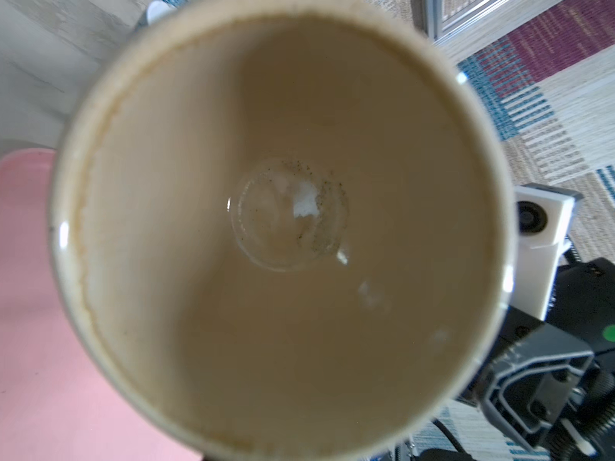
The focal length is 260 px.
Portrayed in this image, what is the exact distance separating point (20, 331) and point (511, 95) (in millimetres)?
873

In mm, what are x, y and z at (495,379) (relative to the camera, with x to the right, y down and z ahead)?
(84, 63, 134)

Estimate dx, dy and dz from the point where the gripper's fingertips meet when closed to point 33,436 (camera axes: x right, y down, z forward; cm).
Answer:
(-13.6, 5.9, 3.0)

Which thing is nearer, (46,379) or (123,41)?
(46,379)

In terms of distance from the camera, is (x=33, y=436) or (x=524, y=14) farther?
(x=524, y=14)

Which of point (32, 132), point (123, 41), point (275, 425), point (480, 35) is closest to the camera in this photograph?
point (275, 425)

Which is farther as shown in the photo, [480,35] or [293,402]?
[480,35]

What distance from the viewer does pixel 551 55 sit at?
61.9 cm

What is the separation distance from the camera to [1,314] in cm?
12.5

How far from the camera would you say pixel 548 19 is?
0.624 m

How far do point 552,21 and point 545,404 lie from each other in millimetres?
787

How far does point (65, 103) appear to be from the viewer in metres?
0.190

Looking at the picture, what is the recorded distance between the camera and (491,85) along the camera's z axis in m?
0.662

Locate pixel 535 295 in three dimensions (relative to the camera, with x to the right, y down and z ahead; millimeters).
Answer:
(143, 38, 190)

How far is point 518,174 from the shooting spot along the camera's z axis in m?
0.632

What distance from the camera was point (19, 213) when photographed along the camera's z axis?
143 millimetres

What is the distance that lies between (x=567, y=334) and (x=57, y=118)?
1.225 ft

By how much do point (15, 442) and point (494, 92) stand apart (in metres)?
0.890

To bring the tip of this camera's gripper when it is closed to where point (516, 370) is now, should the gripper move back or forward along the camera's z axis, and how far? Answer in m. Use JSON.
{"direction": "forward", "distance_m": 0.046}

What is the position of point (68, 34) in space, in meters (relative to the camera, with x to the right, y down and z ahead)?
(-0.227, -0.175, 0.209)

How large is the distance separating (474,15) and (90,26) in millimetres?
798

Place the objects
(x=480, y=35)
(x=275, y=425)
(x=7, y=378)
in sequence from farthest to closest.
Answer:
(x=480, y=35) → (x=7, y=378) → (x=275, y=425)

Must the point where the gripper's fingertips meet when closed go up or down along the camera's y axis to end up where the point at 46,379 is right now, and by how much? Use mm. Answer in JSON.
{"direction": "down", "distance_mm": 35}

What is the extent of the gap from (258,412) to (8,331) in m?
0.171

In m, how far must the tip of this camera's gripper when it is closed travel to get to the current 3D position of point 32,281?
0.166

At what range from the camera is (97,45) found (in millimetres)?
234

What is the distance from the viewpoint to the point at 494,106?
0.658 m
